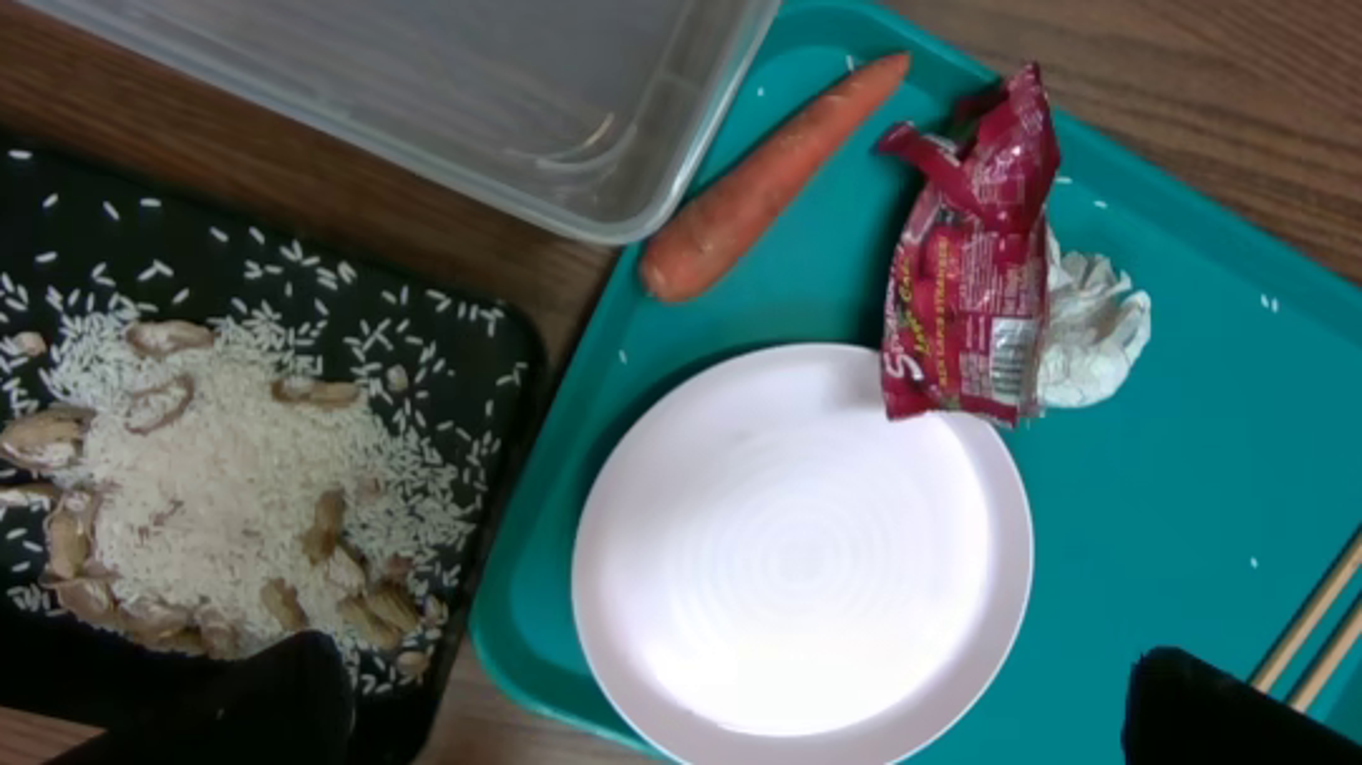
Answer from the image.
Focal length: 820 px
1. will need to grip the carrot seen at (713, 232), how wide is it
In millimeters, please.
about 23mm
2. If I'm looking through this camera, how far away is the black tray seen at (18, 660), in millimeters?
about 301mm
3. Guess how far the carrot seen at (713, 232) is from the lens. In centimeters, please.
about 29.2cm
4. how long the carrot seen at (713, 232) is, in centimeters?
about 12.4cm
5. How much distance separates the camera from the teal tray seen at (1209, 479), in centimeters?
about 36.9cm
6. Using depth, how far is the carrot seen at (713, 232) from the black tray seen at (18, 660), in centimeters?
about 30.3cm
